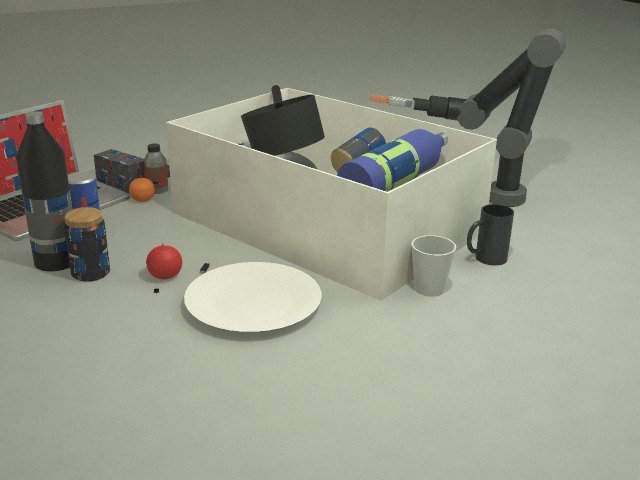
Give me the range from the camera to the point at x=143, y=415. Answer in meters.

The point at x=143, y=415 sits about 1.12m away.

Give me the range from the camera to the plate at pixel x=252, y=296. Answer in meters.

The plate at pixel x=252, y=296 sits about 1.43m away.

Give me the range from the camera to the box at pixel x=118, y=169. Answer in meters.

The box at pixel x=118, y=169 sits about 1.86m away.

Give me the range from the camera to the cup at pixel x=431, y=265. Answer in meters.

The cup at pixel x=431, y=265 sits about 1.41m away.

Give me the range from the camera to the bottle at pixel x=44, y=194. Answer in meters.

The bottle at pixel x=44, y=194 sits about 1.44m away.

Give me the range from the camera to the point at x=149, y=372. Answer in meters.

The point at x=149, y=372 sits about 1.22m away.

